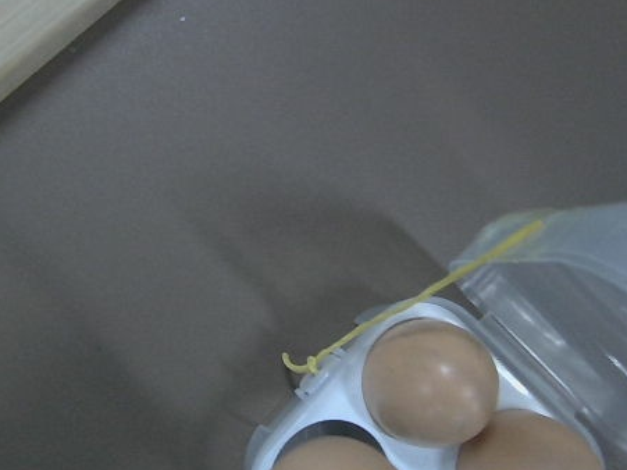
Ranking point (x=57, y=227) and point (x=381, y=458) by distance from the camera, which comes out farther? point (x=57, y=227)
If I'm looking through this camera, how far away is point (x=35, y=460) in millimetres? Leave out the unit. 229
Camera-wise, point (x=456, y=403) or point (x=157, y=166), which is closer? point (x=456, y=403)
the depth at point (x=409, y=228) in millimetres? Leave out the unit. 268
